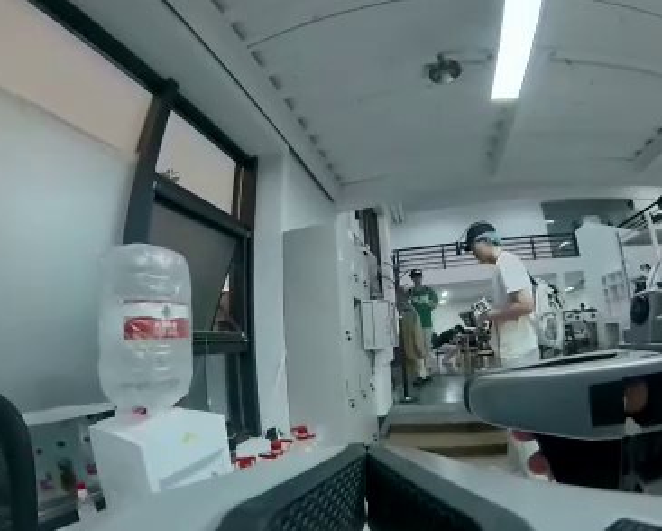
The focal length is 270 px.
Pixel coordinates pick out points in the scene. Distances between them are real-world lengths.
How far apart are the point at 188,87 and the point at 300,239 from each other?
4.144ft

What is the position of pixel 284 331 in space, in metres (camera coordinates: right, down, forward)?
(-0.328, 0.445, 1.828)

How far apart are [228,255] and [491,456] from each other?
8.491 feet

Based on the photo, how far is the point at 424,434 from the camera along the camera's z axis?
6.680 ft

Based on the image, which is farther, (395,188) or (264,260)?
(395,188)

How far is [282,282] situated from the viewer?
1933 millimetres

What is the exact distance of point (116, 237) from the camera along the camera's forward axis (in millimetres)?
1156

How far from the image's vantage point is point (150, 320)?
639 mm

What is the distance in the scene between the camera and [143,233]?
1.248 metres

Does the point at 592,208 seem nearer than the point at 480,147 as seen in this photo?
No

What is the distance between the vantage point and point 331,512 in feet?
0.227

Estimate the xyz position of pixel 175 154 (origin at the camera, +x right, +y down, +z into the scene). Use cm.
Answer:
(-100.9, -74.3, 166.8)

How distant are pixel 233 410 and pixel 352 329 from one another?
107.2 cm

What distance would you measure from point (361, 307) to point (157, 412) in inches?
70.43

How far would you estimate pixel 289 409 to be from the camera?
65.33 inches

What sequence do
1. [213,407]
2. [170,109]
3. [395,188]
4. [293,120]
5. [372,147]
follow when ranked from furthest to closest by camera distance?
[395,188] → [372,147] → [293,120] → [213,407] → [170,109]

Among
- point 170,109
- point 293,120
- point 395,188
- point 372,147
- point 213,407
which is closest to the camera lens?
point 170,109

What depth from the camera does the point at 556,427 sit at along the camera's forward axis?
3.05 inches

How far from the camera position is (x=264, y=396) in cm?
173.5

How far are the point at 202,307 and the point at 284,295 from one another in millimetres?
551

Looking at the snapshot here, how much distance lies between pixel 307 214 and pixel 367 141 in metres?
0.935

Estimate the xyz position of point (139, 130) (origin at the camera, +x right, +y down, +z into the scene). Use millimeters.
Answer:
(-1064, -775, 1344)

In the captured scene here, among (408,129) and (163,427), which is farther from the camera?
(408,129)
